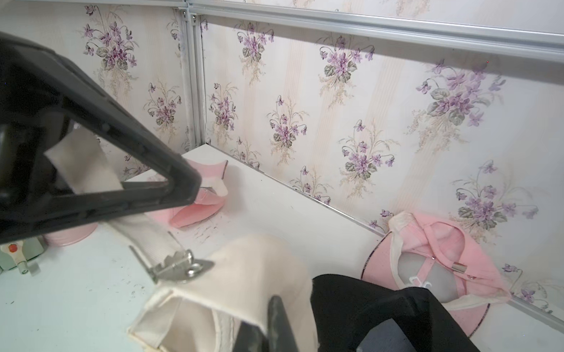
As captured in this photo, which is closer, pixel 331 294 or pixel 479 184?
pixel 331 294

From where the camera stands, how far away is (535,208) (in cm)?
45.8

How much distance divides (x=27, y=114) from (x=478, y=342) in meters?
0.588

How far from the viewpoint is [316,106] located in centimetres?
59.3

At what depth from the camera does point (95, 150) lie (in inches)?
4.09

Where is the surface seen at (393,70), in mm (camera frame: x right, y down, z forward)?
(212, -190, 485)

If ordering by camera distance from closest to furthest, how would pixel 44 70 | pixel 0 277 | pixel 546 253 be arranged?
pixel 44 70, pixel 0 277, pixel 546 253

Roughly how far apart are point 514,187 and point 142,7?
2.798 ft

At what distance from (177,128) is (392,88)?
62.5 centimetres

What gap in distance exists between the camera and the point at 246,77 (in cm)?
66.1

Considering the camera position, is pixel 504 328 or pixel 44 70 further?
pixel 504 328

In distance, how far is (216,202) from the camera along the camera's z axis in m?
0.514

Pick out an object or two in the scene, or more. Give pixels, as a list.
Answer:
- cream strap [144, 230]

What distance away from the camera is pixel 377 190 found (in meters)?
0.591

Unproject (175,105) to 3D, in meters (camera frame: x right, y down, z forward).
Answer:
(-0.340, -0.207, 0.736)

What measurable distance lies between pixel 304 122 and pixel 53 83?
1.890 ft

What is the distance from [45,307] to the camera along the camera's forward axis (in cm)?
35.0

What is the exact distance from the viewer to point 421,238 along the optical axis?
20.72 inches
